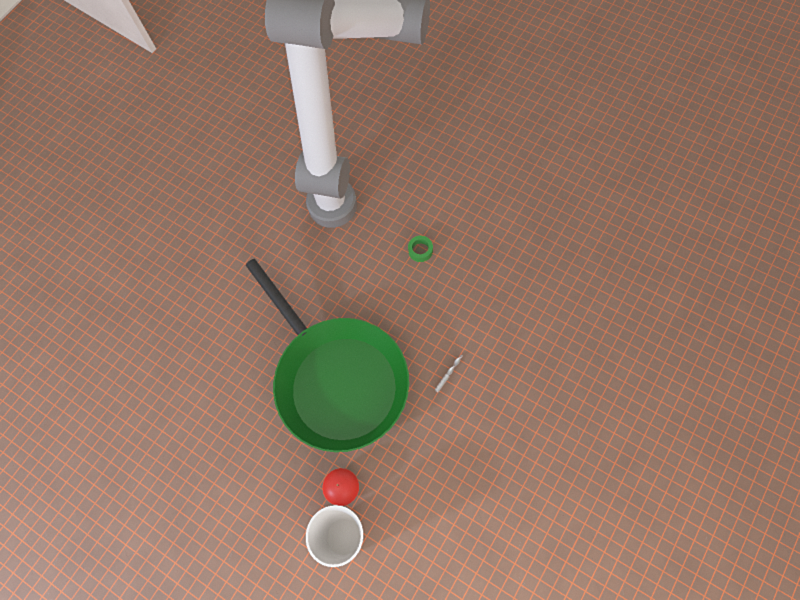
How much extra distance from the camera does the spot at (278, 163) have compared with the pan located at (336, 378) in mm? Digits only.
178
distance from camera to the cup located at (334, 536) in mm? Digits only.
1084
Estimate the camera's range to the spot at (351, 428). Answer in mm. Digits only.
1146
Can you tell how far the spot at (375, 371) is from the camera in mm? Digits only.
1181
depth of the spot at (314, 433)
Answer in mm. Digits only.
1143
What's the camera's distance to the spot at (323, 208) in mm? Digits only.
1268
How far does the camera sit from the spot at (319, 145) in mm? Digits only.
1107
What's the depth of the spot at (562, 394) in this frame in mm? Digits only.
1149
